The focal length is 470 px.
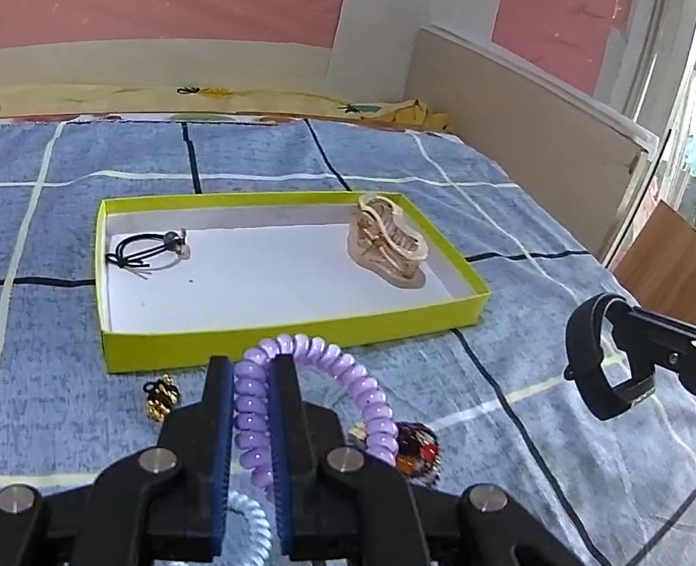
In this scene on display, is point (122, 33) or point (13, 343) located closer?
point (13, 343)

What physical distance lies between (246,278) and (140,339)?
119 millimetres

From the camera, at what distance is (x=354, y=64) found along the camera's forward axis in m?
1.474

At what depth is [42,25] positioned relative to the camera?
0.998m

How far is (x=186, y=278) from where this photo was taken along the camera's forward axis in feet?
1.052

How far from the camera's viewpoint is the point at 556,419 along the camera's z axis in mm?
308

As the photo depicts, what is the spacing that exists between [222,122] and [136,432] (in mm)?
448

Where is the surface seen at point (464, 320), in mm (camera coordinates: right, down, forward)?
(92, 29, 354)

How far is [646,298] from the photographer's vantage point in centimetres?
94.6

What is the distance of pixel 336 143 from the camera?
22.64 inches

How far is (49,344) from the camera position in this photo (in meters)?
0.239

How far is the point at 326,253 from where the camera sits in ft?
1.281

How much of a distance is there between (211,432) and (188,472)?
1.2 centimetres

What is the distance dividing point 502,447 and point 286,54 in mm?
1420

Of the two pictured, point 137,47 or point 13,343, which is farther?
point 137,47

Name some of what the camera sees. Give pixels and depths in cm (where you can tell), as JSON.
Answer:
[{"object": "yellow-green tray", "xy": [286, 281], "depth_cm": 35.0}, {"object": "purple spiral hair tie", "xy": [331, 387]}, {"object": "gold clip", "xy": [161, 398], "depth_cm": 23.1}, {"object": "black hair tie", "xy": [146, 251]}, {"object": "light-blue spiral tie", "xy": [225, 553]}, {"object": "black wristband", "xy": [595, 375], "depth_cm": 16.5}]

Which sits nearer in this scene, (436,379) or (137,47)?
(436,379)

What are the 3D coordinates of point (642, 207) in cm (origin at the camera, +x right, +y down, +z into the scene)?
(76.3, -16.8, 99.6)
